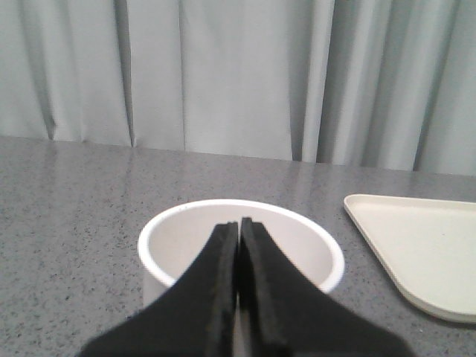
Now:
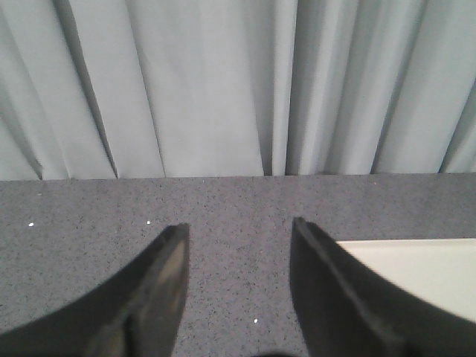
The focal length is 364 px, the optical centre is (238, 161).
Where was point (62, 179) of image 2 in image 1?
[73, 141]
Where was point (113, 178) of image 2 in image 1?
[128, 145]
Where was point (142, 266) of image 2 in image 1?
on the gripper
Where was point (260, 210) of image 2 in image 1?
[290, 180]
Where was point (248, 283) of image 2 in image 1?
hidden
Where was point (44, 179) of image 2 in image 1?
[54, 139]
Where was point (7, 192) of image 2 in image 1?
[11, 142]
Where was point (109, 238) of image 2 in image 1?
[115, 177]
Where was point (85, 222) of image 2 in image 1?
[90, 166]
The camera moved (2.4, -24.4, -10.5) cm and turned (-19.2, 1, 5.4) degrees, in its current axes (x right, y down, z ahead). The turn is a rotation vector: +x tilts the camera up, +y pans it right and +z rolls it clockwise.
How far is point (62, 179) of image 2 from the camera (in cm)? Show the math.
Match in image 1: (73, 141)
Lens distortion: small
With the camera's turn undone = (73, 141) rotated by (19.2, -1, -5.4) degrees = (46, 29)
Disparity in y = 29 - 179 = -150 px
Pixels from centre = 29 - 161 = -132 px
Depth = (focal length × move down - pixels from centre × move ahead) / disparity = (364 × (-24.4) - (-132) × (-10.5)) / (-150) = (-8881.6 - 1386) / (-150) = -10267.6 / (-150) = 68.5 cm
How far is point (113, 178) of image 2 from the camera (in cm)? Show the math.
Match in image 1: (128, 145)
Lens distortion: small
With the camera's turn undone = (128, 145) rotated by (19.2, -1, -5.4) degrees = (106, 28)
Disparity in y = 28 - 178 = -150 px
Pixels from centre = 28 - 161 = -133 px
Depth = (focal length × move down - pixels from centre × move ahead) / disparity = (364 × (-24.4) - (-133) × (-10.5)) / (-150) = (-8881.6 - 1396.5) / (-150) = -10278.1 / (-150) = 68.5 cm
